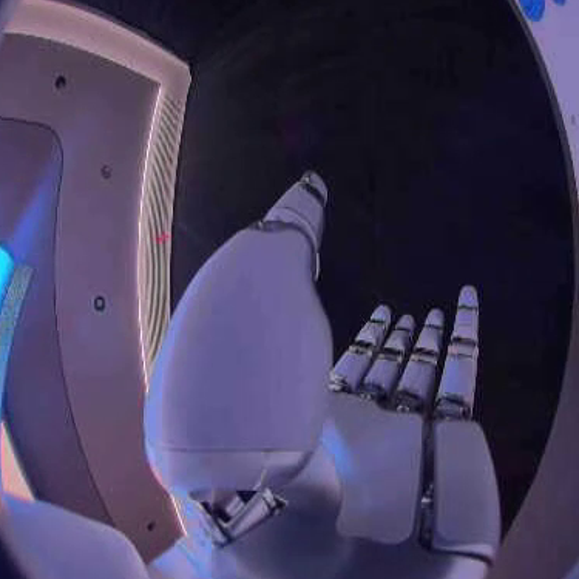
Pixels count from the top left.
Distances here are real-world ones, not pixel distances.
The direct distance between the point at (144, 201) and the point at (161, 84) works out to 71.8 cm.
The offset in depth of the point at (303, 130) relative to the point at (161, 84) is -39.1 cm.
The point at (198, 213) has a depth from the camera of 111.5 cm.
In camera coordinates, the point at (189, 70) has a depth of 116.5 cm.
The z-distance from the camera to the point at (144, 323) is 123.8 cm.
